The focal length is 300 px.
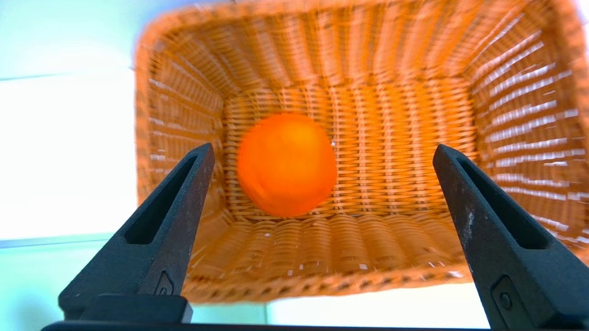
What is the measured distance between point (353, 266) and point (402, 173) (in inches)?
4.23

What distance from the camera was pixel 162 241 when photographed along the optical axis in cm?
7.4

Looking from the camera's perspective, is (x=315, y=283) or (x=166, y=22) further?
(x=166, y=22)

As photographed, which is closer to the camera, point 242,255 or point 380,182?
point 242,255

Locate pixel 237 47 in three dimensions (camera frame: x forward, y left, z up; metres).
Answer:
(0.236, 0.047, 0.095)

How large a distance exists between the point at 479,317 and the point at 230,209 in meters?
0.238

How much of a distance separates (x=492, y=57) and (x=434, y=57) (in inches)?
1.68

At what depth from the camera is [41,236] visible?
28.8 cm

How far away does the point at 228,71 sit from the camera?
259 millimetres

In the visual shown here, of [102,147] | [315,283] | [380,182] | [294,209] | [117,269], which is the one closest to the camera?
[117,269]

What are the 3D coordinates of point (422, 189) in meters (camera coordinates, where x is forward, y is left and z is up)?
(0.260, -0.110, -0.019)

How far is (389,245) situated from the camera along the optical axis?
0.690ft

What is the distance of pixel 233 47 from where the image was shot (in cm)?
23.5

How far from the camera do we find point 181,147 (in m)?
0.231

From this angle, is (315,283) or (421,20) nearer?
(315,283)

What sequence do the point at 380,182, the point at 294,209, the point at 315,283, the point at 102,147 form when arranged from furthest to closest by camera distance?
1. the point at 102,147
2. the point at 380,182
3. the point at 294,209
4. the point at 315,283

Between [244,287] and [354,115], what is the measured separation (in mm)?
171

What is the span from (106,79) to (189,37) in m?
0.144

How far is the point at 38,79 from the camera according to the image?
1.018ft

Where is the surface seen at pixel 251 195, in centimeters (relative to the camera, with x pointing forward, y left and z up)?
(20.8, 3.1, -1.9)

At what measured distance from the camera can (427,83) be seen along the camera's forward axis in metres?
0.269

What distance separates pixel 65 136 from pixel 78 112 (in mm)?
28

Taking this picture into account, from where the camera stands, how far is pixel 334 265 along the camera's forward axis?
7.80 inches
